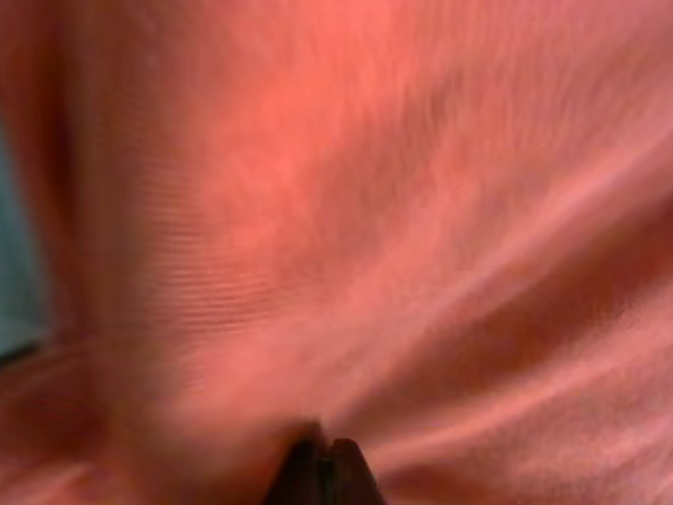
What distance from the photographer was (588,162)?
0.100m

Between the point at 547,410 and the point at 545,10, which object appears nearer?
the point at 545,10

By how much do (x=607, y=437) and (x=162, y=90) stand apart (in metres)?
0.105

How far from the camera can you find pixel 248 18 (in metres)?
0.070

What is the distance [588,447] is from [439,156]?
0.070m

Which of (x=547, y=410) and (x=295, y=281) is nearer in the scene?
(x=295, y=281)

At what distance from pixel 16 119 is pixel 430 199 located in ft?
0.178

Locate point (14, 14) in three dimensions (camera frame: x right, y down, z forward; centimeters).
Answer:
(-3.5, -2.6, 6.7)

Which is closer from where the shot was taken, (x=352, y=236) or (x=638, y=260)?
(x=352, y=236)

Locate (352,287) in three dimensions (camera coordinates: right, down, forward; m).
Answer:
(0.002, 0.005, 0.090)

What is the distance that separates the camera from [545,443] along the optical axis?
0.119 meters

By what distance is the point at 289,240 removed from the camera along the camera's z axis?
83 mm

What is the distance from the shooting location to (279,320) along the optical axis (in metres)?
0.086

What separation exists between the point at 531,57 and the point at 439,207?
0.081ft

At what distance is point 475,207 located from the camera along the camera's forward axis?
0.312 feet

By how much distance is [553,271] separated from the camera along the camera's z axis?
0.356 ft

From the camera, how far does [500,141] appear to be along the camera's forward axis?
3.63 inches

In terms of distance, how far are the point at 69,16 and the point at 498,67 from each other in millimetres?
55

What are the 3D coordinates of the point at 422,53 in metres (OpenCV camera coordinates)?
(0.011, -0.026, 0.082)

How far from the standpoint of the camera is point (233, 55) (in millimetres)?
71
